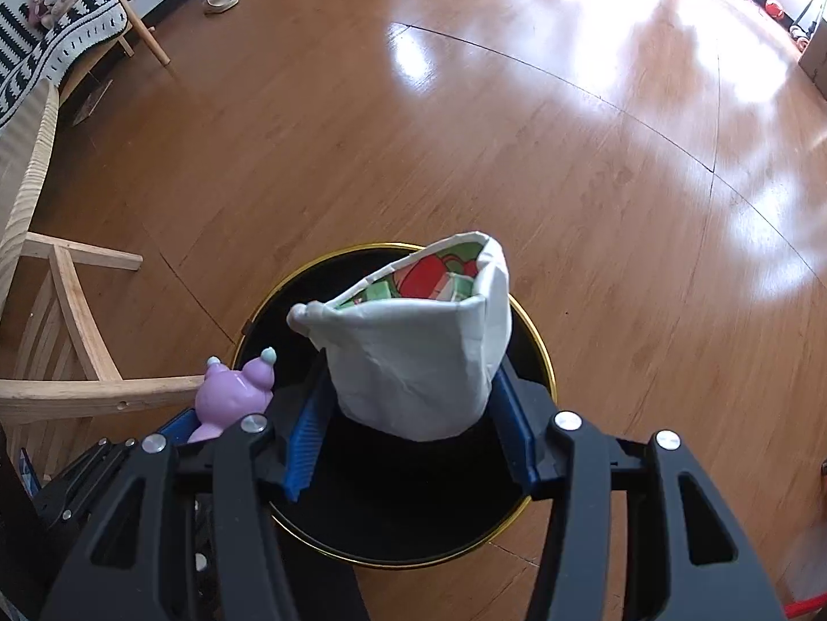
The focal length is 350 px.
Distance of the white bag near (414, 366) from the lens in centimeters?

Approximately 8.8 centimetres

How wide must the gripper open to fit around the white bag near (414, 366) in centimeters?

Approximately 5.6 centimetres

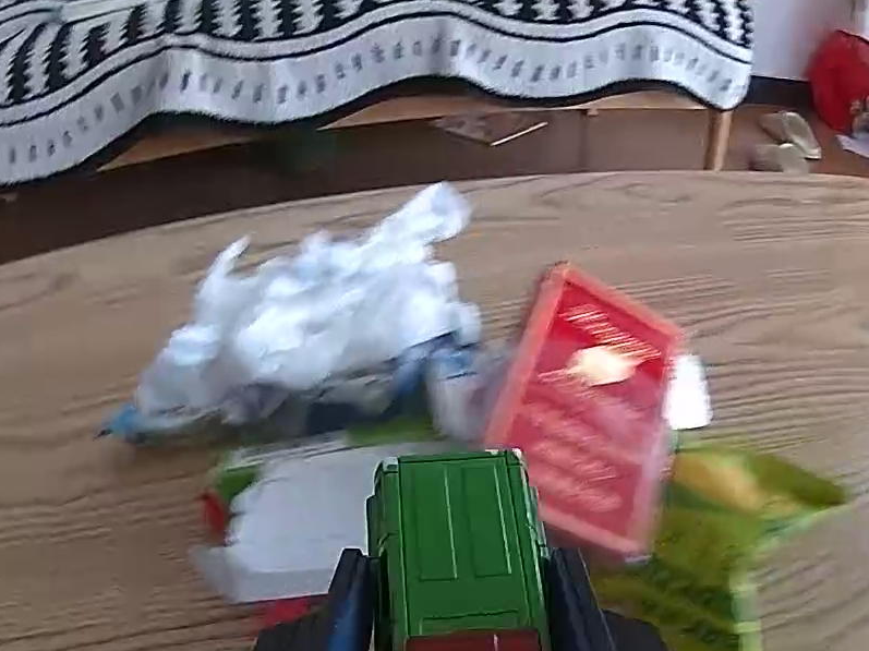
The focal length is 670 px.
Distance of the green snack bag near (732, 502) from the lens in centimeters?

Approximately 19.1 centimetres

How wide must the gripper open to fit around the red box near (587, 384) in centimeters?

Approximately 5.3 centimetres

